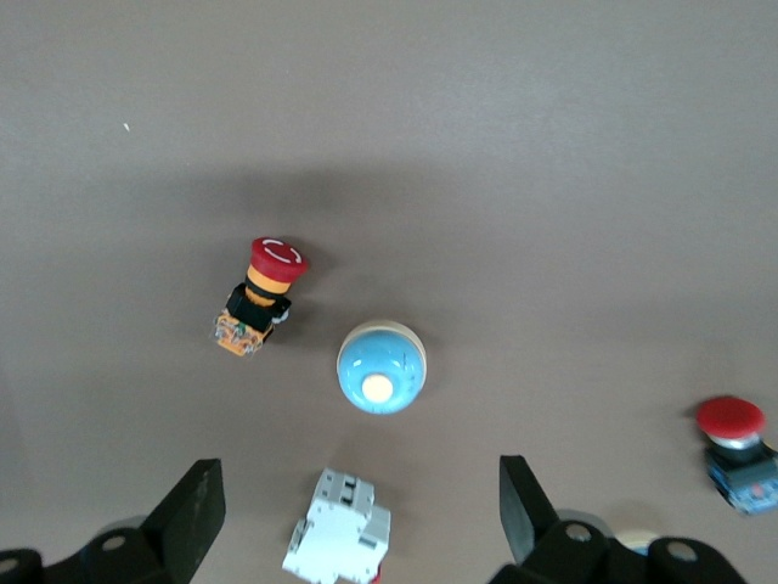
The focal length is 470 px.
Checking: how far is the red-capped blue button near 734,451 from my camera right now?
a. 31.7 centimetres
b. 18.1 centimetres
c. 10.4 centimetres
a. 31.7 centimetres
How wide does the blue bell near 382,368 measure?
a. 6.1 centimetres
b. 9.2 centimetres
a. 6.1 centimetres
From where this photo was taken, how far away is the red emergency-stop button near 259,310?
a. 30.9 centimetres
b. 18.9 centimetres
a. 30.9 centimetres
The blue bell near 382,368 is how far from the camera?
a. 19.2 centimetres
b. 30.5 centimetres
b. 30.5 centimetres
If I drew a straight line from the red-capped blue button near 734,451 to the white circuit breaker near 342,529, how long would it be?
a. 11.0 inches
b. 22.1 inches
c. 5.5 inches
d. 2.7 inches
a. 11.0 inches
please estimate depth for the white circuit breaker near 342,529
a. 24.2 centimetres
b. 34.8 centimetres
b. 34.8 centimetres
